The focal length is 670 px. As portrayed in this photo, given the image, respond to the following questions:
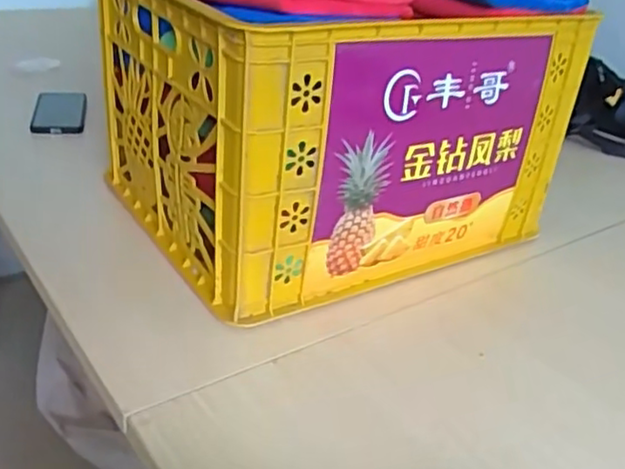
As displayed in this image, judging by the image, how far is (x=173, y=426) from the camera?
0.528m

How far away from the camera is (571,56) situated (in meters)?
0.765

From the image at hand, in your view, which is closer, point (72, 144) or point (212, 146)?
point (212, 146)

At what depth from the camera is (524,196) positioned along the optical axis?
2.716 feet

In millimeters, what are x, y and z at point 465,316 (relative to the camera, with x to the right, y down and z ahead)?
(162, 86, 705)

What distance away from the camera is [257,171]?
0.577 m

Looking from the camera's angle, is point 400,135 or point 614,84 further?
point 614,84

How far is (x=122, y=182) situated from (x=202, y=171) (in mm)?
264

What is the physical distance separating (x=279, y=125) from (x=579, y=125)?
1.019 m

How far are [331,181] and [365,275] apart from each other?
0.461 feet

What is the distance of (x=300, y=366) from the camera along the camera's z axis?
0.611 m

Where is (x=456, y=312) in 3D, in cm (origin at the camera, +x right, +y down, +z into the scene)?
(15.3, 8.3, 70.9)

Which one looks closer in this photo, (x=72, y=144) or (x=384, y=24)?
(x=384, y=24)

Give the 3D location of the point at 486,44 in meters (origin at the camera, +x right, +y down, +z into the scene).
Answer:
(0.175, -0.190, 0.658)

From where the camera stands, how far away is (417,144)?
0.657 meters

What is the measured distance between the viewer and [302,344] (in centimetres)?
63.3

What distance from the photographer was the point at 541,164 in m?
0.817

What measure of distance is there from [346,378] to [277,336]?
77 millimetres

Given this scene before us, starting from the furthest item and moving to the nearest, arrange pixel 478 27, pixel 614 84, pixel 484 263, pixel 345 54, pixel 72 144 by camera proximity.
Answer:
pixel 72 144 > pixel 614 84 > pixel 484 263 > pixel 478 27 > pixel 345 54

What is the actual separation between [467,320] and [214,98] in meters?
0.344

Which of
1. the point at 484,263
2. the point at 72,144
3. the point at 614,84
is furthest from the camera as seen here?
the point at 72,144

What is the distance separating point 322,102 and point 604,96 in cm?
100.8

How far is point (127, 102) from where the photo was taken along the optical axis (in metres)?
0.771
